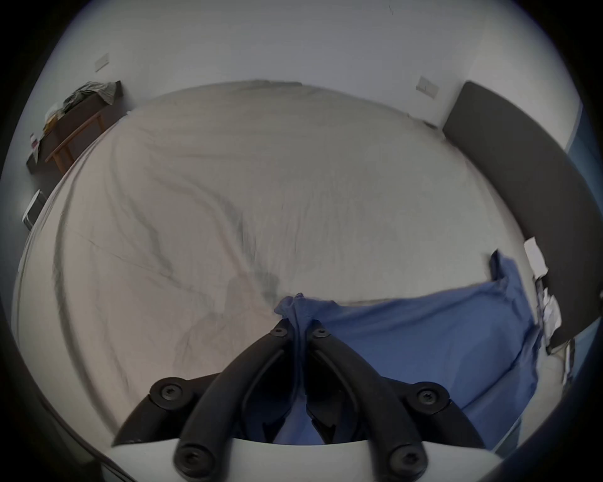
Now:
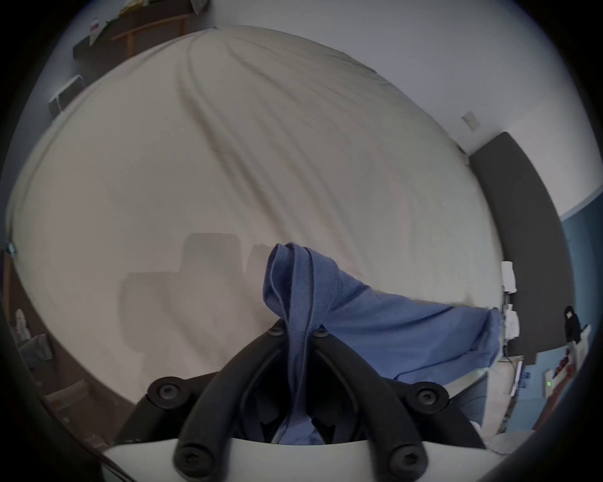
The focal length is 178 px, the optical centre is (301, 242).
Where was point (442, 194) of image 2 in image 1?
[408, 238]
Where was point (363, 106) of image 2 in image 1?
[233, 159]
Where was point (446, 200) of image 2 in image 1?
[419, 245]
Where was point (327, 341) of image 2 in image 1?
on the gripper
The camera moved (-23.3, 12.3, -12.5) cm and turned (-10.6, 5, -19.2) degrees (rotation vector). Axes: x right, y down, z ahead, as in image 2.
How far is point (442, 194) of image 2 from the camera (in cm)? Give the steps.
Same point in image 1: (408, 238)
Lens distortion: too large to triangulate
Estimated depth: about 35.9 cm
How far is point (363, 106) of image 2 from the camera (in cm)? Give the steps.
Same point in image 1: (233, 159)
Lens distortion: too large to triangulate
Estimated depth: about 35.3 cm
